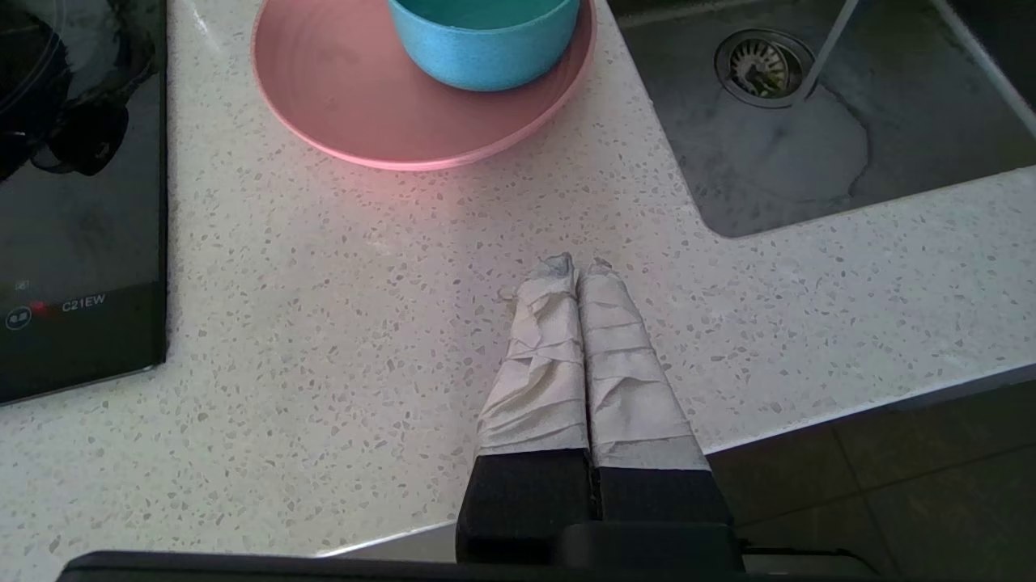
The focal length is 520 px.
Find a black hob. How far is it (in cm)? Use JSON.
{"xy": [81, 45], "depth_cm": 33.6}
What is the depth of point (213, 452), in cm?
25.4
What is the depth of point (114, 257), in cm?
28.4
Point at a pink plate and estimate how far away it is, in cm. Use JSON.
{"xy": [350, 94], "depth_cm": 31.4}
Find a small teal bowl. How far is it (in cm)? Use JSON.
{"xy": [483, 43], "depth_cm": 26.6}
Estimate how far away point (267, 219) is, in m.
0.296
